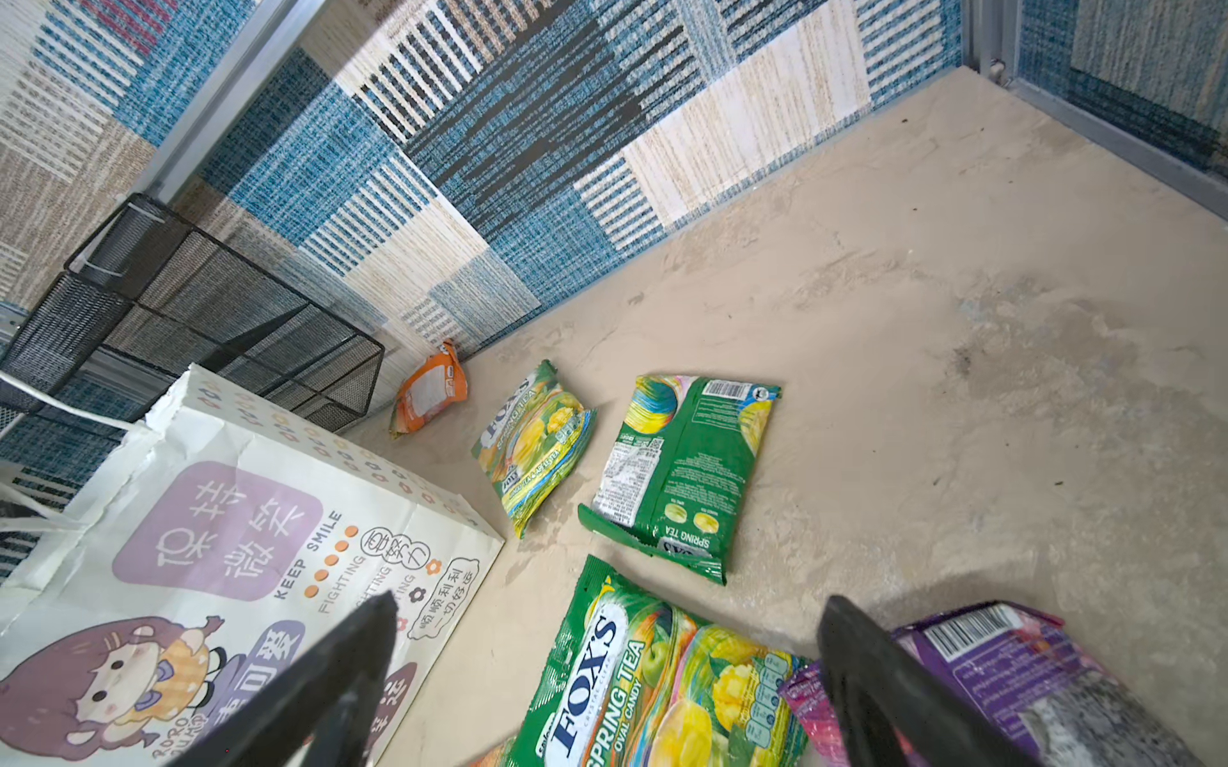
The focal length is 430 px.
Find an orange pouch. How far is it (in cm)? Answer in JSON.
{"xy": [437, 387], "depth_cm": 62.2}
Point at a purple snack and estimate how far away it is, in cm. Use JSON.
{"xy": [999, 650], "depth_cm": 18.4}
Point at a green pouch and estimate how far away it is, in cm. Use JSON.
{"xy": [680, 467], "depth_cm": 33.3}
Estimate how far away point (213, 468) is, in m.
0.270
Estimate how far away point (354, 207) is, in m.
0.546
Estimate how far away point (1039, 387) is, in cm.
25.4
